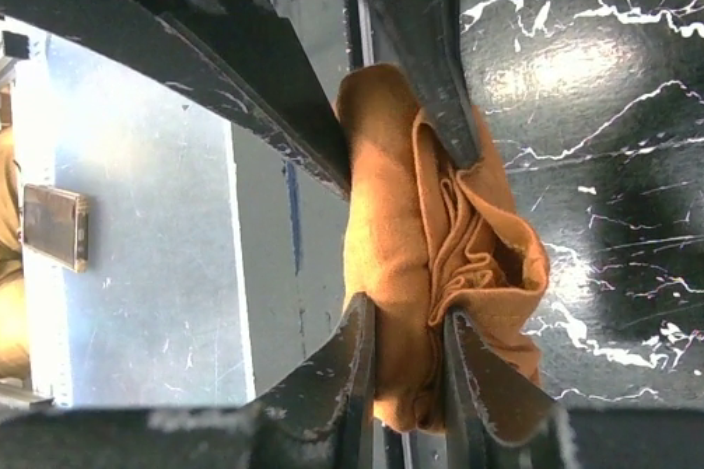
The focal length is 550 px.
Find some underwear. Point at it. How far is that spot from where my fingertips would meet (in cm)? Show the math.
Where the fingertips would meet: pixel (414, 316), depth ≈ 14.9 cm
Underwear: pixel (388, 184), depth ≈ 14.1 cm
Ahead = object depth - fingertip depth = 14.1 - 14.9 = -0.8 cm
Right of the fingertips ≈ -0.7 cm
Down from the fingertips ≈ -3.5 cm
Distance = √(ahead² + right² + down²) = √((-0.8)² + (-0.7)² + (-3.5)²) = 3.7 cm
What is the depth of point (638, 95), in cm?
22.7
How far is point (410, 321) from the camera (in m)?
0.134
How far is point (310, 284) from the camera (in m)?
0.349
